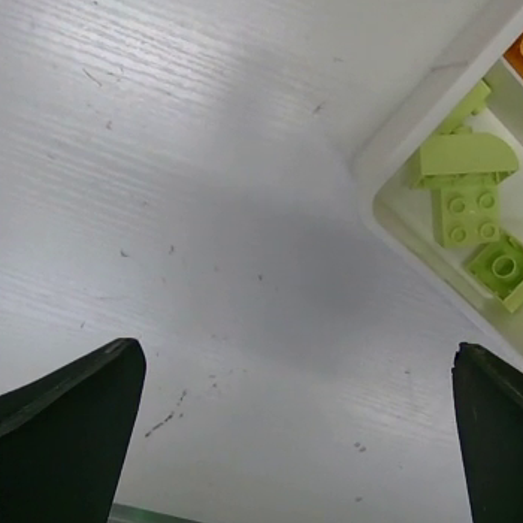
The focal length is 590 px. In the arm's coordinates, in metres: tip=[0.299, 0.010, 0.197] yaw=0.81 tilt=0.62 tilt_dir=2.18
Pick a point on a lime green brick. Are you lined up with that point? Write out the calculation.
Lime green brick: at (507, 268)
Where the gripper would land, going straight down: (257, 228)
Error right in the image ≈ 0.135 m
Error up in the image ≈ -0.020 m
Image right, in the arm's axes = (cos(yaw), sin(yaw)) = (cos(0.81), sin(0.81)) = (0.689, 0.724)
Image up, in the arm's axes = (-sin(yaw), cos(yaw)) = (-0.724, 0.689)
Move = error right × image right + error up × image up = 0.135 × (0.689, 0.724) + (-0.020) × (-0.724, 0.689) = (0.107, 0.084) m
Goal = tip + move = (0.299, 0.010) + (0.107, 0.084) = (0.406, 0.094) m
Distance to move = √(0.107² + 0.084²) = 0.136 m
Lined up (within 0.02 m)? 0.136 ≥ 0.02, so no
